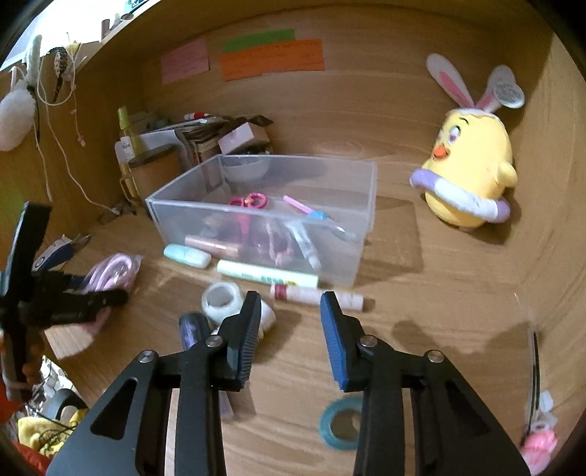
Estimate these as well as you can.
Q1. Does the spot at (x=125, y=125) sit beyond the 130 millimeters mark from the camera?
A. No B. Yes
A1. B.

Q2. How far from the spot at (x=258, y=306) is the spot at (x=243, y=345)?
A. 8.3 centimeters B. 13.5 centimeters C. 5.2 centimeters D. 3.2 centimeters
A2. D.

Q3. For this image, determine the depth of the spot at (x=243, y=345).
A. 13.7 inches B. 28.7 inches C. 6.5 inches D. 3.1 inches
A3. D.

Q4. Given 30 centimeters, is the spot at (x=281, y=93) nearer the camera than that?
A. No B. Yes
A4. A.

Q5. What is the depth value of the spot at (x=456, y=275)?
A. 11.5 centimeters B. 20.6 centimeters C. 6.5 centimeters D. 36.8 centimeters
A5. B.

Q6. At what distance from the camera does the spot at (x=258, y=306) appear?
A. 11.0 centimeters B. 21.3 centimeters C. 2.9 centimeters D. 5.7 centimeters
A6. A.

